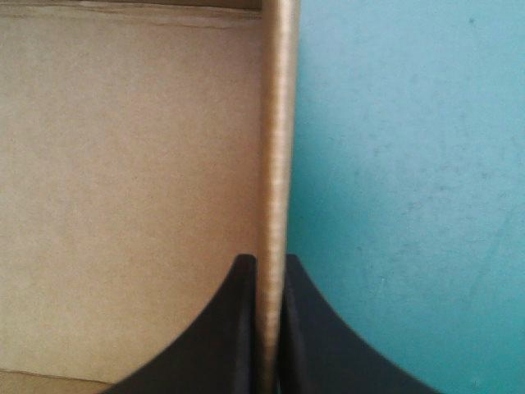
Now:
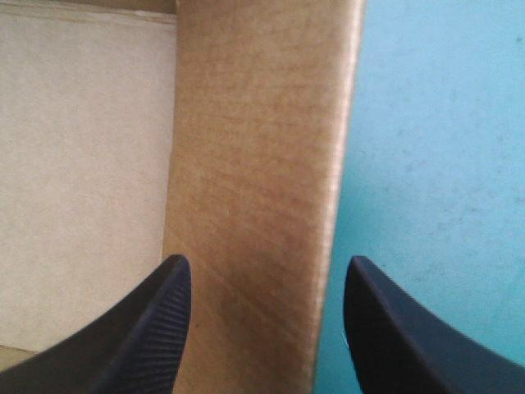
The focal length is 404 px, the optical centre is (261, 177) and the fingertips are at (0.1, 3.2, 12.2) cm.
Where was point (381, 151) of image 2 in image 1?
[348, 136]
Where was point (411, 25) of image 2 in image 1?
[369, 13]
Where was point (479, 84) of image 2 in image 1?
[438, 66]
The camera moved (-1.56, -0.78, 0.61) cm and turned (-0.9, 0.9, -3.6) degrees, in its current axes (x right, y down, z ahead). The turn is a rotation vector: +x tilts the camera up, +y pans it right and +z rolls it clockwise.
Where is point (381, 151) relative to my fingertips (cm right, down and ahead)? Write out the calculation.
Match in image 1: (348, 136)
Lens distortion: small
Corrected for the turn = (348, 136) rotated by (0.9, -0.9, 3.6) degrees = (344, 135)
Shift in x = 344 - 381 = -37 px
Pixels from centre = 344 - 261 = 83 px
Depth = (focal length × move right - pixels from centre × move ahead) / shift = (404 × (-1.56) - 83 × 0.61) / (-37) = (-630.24 - 50.63) / (-37) = -680.87 / (-37) = 18.4 cm
Right of the camera = (x - centre x) × depth / focal length = (381 - 261) × 18.4 / 404 = 5.5 cm
Down from the camera = (y - centre y) × depth / focal length = (151 - 177) × 18.4 / 404 = -1.2 cm
From the fingertips = (right, down, depth) - fingertips = (5.5, -1.2, 18.4) - (0.1, 3.2, 12.2) = (5.4, -4.4, 6.2) cm
Between the fingers? no
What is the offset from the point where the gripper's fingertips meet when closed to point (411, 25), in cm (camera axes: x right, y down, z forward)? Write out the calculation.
Match in image 1: (369, 13)
Lens distortion: small
Corrected for the turn = (369, 13) rotated by (0.9, -0.9, 3.6) degrees = (373, 13)
Shift in x = 373 - 411 = -38 px
Pixels from centre = 373 - 261 = 112 px
Depth = (focal length × move right - pixels from centre × move ahead) / shift = (404 × (-1.56) - 112 × 0.61) / (-38) = (-630.24 - 68.32) / (-38) = -698.56 / (-38) = 18.4 cm
Right of the camera = (x - centre x) × depth / focal length = (411 - 261) × 18.4 / 404 = 6.8 cm
Down from the camera = (y - centre y) × depth / focal length = (25 - 177) × 18.4 / 404 = -6.9 cm
From the fingertips = (right, down, depth) - fingertips = (6.8, -6.9, 18.4) - (0.1, 3.2, 12.2) = (6.7, -10.1, 6.2) cm
Between the fingers? no
